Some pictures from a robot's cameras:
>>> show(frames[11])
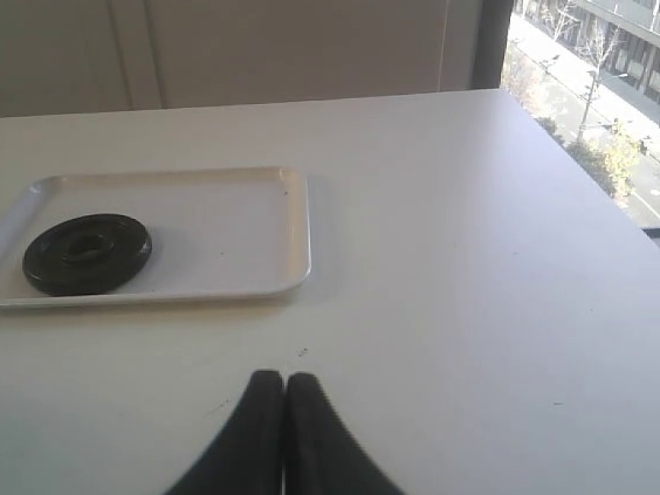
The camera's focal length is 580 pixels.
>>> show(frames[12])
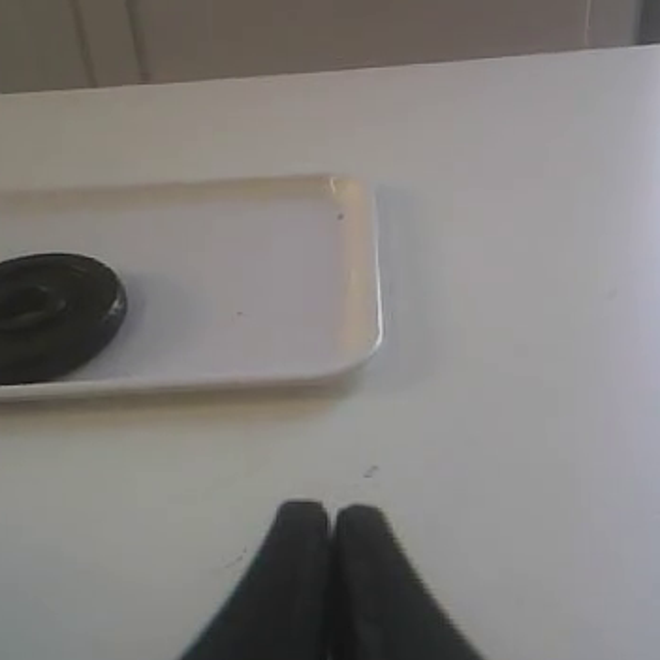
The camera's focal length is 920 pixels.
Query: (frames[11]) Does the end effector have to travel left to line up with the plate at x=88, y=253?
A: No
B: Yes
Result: B
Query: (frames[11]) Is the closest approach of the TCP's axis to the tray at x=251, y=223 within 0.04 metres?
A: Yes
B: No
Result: B
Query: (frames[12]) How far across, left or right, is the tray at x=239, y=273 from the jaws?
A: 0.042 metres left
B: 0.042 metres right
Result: A
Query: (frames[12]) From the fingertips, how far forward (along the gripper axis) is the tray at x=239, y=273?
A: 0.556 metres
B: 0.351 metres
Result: B
